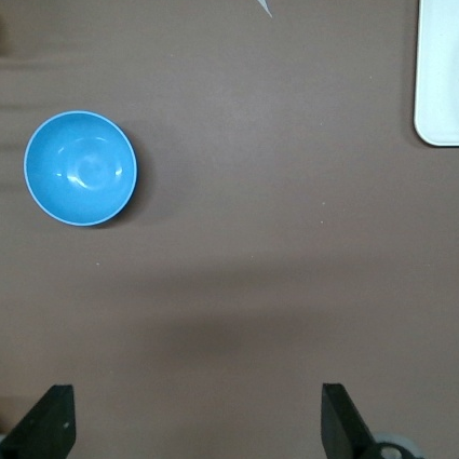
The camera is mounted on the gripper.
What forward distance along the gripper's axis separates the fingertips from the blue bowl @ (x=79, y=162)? 38.1 centimeters from the fingertips.
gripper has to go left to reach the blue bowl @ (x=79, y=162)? yes
